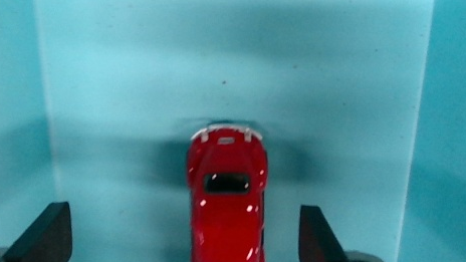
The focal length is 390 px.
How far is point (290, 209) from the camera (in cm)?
24.3
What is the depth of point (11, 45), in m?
0.202
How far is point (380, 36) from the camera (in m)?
0.213
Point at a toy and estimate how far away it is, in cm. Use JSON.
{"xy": [229, 224], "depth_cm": 20.1}
